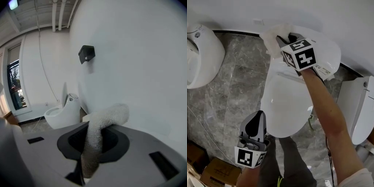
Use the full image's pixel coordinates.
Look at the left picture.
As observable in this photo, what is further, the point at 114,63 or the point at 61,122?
the point at 61,122

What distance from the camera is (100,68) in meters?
0.500

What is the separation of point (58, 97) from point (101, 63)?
5.130ft

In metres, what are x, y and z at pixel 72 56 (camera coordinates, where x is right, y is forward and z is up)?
(-0.531, 1.192, 0.942)

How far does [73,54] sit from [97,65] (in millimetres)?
1024

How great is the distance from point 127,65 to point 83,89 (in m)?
0.842

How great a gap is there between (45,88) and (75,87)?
2.882 ft

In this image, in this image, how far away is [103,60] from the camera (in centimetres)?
43.9

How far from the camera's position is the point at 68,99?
2.646 feet

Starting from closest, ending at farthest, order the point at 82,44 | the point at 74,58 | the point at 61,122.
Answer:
the point at 82,44, the point at 61,122, the point at 74,58

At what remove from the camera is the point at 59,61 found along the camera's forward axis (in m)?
1.330

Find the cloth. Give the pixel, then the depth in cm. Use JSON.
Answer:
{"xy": [96, 133], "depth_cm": 7.3}

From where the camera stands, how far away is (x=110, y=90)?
1.525 ft

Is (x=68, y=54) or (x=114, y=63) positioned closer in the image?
(x=114, y=63)

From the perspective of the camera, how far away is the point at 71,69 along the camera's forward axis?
1.513 m

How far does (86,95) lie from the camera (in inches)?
39.29

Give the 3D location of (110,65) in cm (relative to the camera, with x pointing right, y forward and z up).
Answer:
(13.0, 39.6, 21.7)

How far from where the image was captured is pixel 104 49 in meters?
0.386
